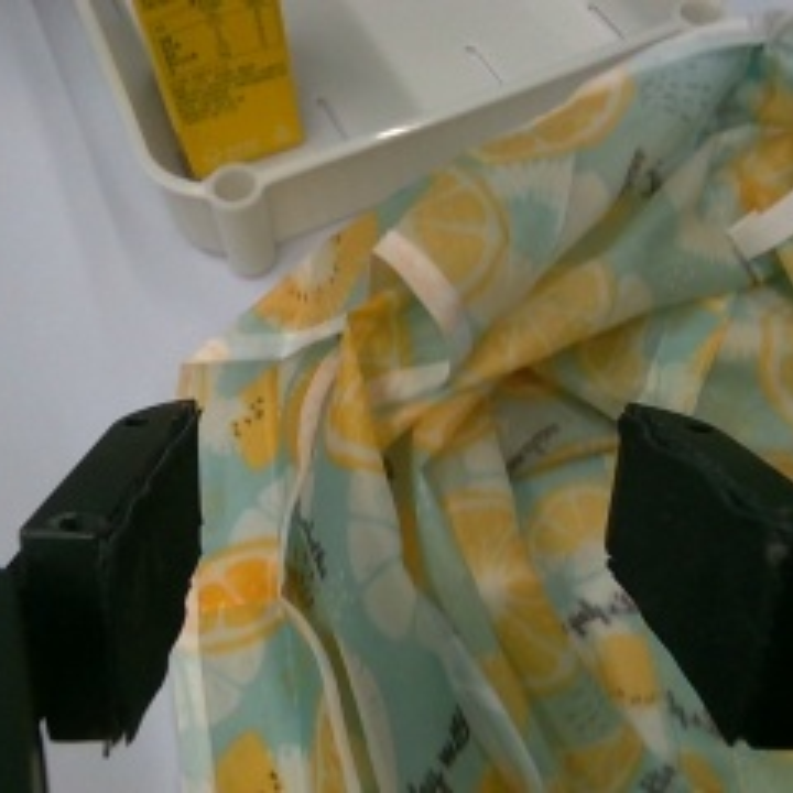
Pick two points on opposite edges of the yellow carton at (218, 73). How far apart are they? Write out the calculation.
Real span: about 4.0 cm
Edge pixels: (164, 90), (287, 52)
Span in the image = sqrt((287 - 164)^2 + (90 - 52)^2) = 129 px
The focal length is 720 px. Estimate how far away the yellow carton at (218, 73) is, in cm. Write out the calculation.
Distance = focal length * real span / span in the image = 720 * 4.0 / 129 = 22.3 cm
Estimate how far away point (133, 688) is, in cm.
7.3
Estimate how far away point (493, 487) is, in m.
0.164
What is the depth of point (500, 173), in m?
0.169
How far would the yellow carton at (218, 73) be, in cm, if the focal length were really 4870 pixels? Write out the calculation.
Distance = focal length * real span / span in the image = 4870 * 4.0 / 129 = 151.0 cm
